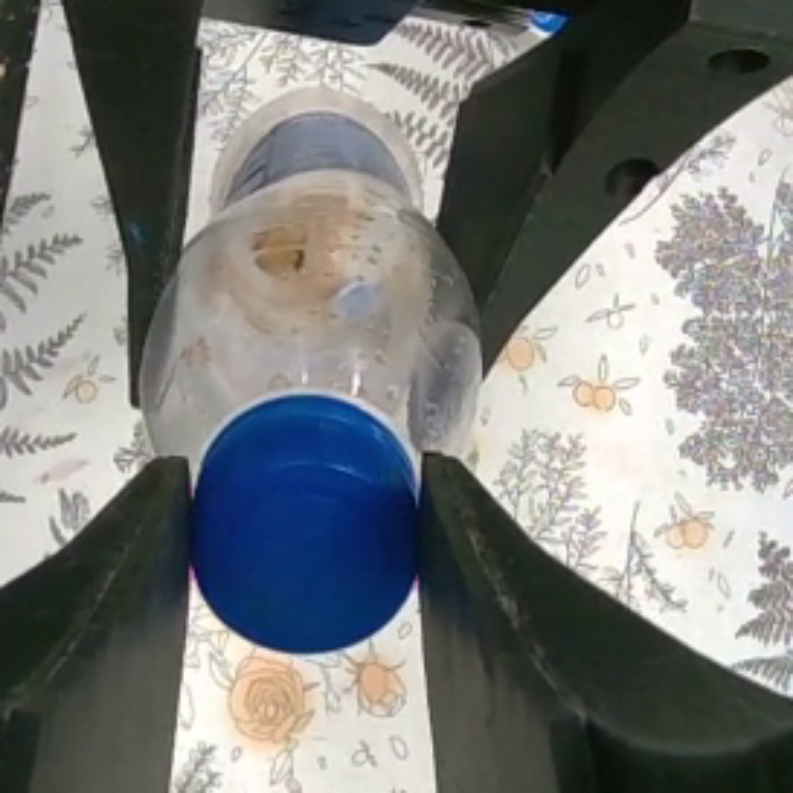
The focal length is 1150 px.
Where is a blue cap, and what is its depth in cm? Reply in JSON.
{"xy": [306, 503], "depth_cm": 14.3}
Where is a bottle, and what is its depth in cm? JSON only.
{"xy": [312, 364], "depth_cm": 16.8}
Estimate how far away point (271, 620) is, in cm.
14.8
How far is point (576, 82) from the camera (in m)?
0.177
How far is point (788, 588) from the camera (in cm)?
43.1
